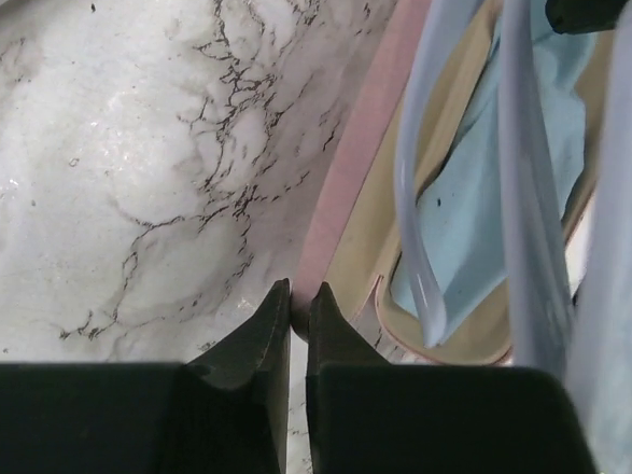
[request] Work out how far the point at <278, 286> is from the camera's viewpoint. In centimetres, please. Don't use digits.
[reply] fourteen centimetres
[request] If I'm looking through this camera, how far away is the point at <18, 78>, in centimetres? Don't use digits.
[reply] fourteen centimetres
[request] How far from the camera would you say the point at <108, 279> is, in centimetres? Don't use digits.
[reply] sixteen centimetres
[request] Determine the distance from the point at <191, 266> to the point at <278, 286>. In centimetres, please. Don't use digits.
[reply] five centimetres
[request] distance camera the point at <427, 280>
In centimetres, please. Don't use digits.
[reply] sixteen centimetres
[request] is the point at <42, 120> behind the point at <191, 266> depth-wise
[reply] no
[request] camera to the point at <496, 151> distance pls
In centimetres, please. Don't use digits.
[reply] fifteen centimetres
